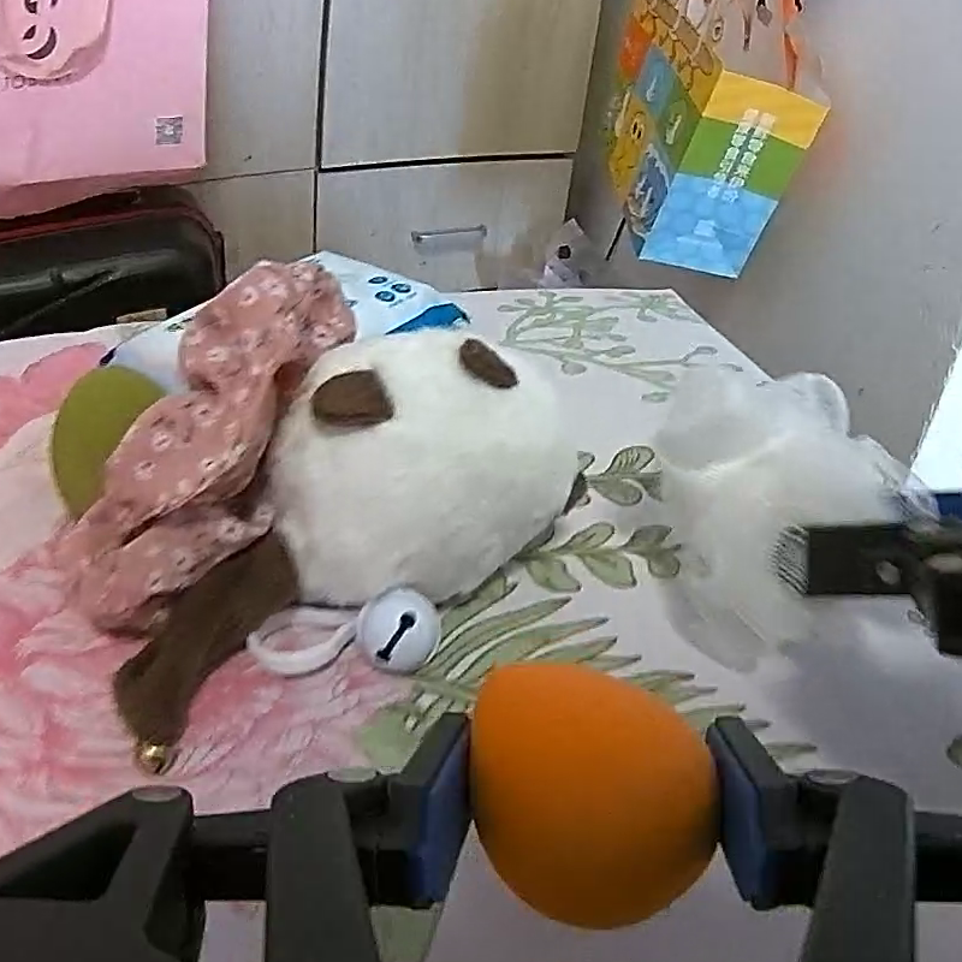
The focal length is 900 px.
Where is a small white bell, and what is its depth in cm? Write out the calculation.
Location: (401, 634)
Edge pixels: (371, 658), (428, 601)
Size in pixels = sqrt((428 - 371)**2 + (658 - 601)**2) = 81 px
Actual size ~ 2.0 cm
Depth = focal length * actual size / size in pixels = 900 * 2.0 / 81 = 22.2 cm
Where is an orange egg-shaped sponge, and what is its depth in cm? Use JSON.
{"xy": [591, 814], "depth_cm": 12.7}
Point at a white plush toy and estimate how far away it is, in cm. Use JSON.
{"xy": [419, 471], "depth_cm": 20.8}
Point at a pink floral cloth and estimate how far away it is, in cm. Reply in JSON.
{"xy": [202, 459], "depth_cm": 19.3}
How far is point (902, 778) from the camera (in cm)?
22.0
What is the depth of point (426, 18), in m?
0.885
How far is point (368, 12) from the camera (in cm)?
84.8
